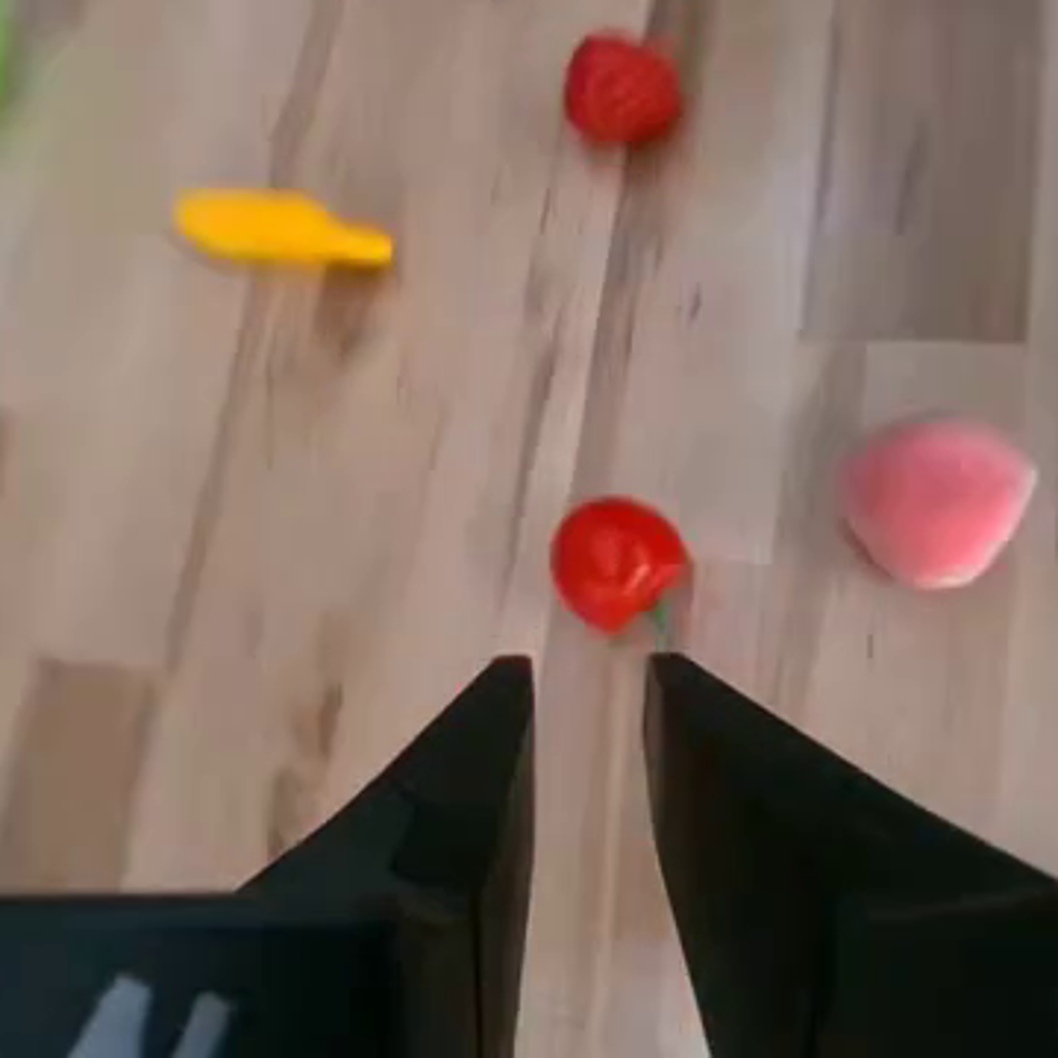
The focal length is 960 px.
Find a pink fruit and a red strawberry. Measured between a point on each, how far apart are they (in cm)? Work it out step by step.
Pink fruit: pixel (938, 474), depth ≈ 15.8 cm
Red strawberry: pixel (624, 77), depth ≈ 21.0 cm
Offset in the image plane ≈ 10.2 cm
Depth offset = 21.0 - 15.8 = 5.2 cm
Distance = sqrt(offset in the image plane^2 + depth offset^2) = sqrt(10.2^2 + 5.2^2) = 11.4 cm
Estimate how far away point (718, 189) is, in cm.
21.3
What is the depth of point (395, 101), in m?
0.248
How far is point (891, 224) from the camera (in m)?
0.199
